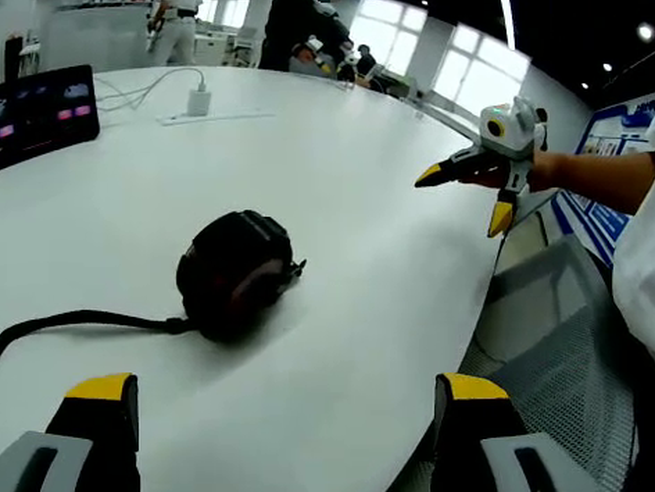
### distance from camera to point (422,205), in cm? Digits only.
53

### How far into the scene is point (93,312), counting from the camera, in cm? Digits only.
15

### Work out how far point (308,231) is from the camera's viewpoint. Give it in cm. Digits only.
34

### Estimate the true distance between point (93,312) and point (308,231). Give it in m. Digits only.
0.25

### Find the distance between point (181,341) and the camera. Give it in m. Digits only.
0.19

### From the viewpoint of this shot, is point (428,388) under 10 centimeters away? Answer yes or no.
No

